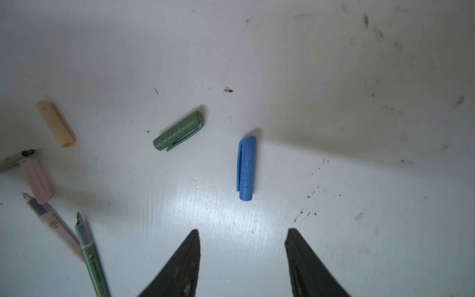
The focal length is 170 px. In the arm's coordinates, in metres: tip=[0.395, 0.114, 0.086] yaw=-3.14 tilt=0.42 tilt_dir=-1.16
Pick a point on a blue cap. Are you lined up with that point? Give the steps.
Blue cap: pixel (246, 169)
Where the gripper would land: (253, 193)
Error right in the picture ≈ -0.006 m
Error up in the picture ≈ 0.022 m
Picture right, in the arm's axes = (cos(yaw), sin(yaw)) = (cos(-3.14), sin(-3.14)) = (-1.000, -0.002)
Picture up, in the arm's axes = (-sin(yaw), cos(yaw)) = (0.002, -1.000)
Move = error right * picture right + error up * picture up = -0.006 * (-1.000, -0.002) + 0.022 * (0.002, -1.000) = (0.006, -0.022) m
Target = tip + move = (0.395, 0.114) + (0.006, -0.022) = (0.401, 0.092) m
Distance to move = sqrt(0.006^2 + (-0.022)^2) = 0.023 m
Lined up (within 0.02 m)? 0.023 >= 0.02, so no
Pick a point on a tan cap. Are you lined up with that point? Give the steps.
Tan cap: pixel (55, 123)
Where the gripper would land: (253, 193)
Error right in the picture ≈ -0.236 m
Error up in the picture ≈ 0.064 m
Picture right, in the arm's axes = (cos(yaw), sin(yaw)) = (cos(-3.14), sin(-3.14)) = (-1.000, -0.002)
Picture up, in the arm's axes = (-sin(yaw), cos(yaw)) = (0.002, -1.000)
Move = error right * picture right + error up * picture up = -0.236 * (-1.000, -0.002) + 0.064 * (0.002, -1.000) = (0.236, -0.064) m
Target = tip + move = (0.395, 0.114) + (0.236, -0.064) = (0.631, 0.050) m
Distance to move = sqrt(0.236^2 + (-0.064)^2) = 0.245 m
Lined up (within 0.02 m)? 0.245 >= 0.02, so no
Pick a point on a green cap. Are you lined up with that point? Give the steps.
Green cap: pixel (178, 131)
Where the gripper would land: (253, 193)
Error right in the picture ≈ -0.074 m
Error up in the picture ≈ 0.056 m
Picture right, in the arm's axes = (cos(yaw), sin(yaw)) = (cos(-3.14), sin(-3.14)) = (-1.000, -0.002)
Picture up, in the arm's axes = (-sin(yaw), cos(yaw)) = (0.002, -1.000)
Move = error right * picture right + error up * picture up = -0.074 * (-1.000, -0.002) + 0.056 * (0.002, -1.000) = (0.074, -0.056) m
Target = tip + move = (0.395, 0.114) + (0.074, -0.056) = (0.469, 0.058) m
Distance to move = sqrt(0.074^2 + (-0.056)^2) = 0.093 m
Lined up (within 0.02 m)? 0.093 >= 0.02, so no
